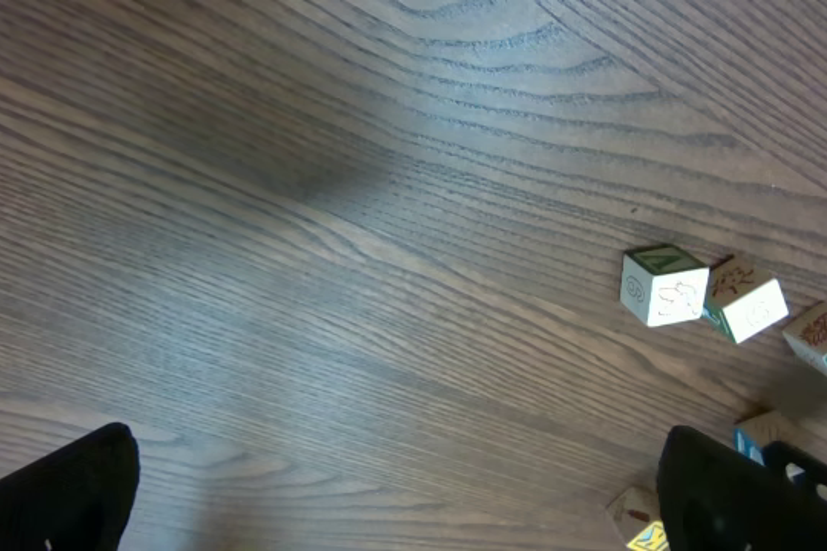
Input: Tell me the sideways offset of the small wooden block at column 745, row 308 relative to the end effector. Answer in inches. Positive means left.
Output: -7.4
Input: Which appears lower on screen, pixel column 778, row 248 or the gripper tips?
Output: the gripper tips
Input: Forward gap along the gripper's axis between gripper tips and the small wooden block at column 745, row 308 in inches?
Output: 6.1
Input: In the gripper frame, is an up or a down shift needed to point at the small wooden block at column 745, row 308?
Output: down
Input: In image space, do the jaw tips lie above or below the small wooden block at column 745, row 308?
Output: below
